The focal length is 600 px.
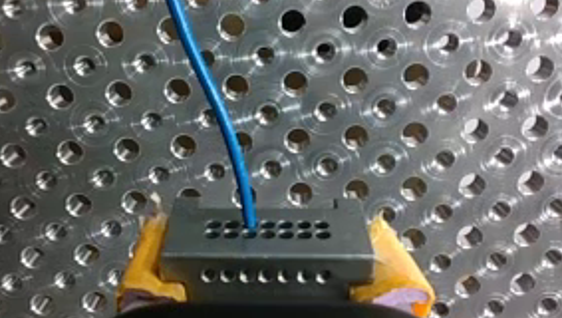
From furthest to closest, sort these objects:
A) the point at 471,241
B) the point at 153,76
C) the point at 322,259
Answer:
the point at 471,241 → the point at 153,76 → the point at 322,259

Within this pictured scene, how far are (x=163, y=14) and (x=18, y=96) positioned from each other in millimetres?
58

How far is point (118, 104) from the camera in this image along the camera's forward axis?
7.99 inches

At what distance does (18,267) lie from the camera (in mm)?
222

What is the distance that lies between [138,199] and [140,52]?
2.14 inches

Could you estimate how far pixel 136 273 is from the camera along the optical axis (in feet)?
0.379

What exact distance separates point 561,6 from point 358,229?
0.406ft

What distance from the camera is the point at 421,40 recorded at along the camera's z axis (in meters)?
0.197

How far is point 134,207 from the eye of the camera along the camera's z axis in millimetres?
217

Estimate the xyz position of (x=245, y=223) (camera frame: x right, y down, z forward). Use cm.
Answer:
(-0.7, 1.3, 12.0)

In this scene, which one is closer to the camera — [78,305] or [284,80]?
[284,80]

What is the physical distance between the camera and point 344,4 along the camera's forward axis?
0.635ft

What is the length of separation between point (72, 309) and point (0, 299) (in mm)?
27

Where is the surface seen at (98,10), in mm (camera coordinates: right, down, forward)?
(-60, -48, 193)

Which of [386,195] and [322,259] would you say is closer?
[322,259]

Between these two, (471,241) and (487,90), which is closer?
(487,90)

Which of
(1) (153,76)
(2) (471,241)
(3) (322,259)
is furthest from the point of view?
(2) (471,241)

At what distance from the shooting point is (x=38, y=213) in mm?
216

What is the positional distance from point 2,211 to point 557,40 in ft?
0.656

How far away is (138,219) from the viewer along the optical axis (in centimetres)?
21.7

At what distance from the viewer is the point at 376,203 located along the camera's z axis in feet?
0.708

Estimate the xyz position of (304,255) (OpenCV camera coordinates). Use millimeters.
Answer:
(4, 18, 113)

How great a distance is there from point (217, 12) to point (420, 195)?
9.5 cm
